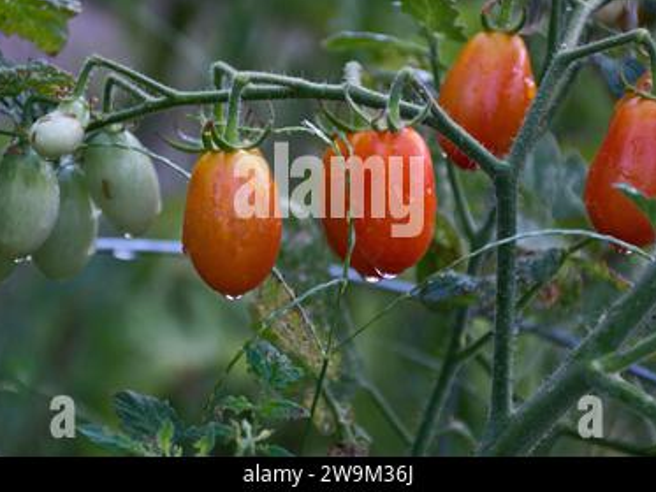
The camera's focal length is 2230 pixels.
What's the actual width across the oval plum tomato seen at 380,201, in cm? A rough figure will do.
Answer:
The oval plum tomato seen at 380,201: about 3cm.
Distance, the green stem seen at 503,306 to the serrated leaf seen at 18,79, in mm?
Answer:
~162mm
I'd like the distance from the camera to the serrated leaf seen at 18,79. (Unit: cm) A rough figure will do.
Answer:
Roughly 67cm from the viewpoint.
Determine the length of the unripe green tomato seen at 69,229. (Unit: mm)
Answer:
34mm end to end.
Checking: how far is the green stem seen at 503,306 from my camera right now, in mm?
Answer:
Maybe 679mm.
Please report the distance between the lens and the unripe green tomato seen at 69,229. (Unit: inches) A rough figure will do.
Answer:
The camera is 28in from the unripe green tomato seen at 69,229.
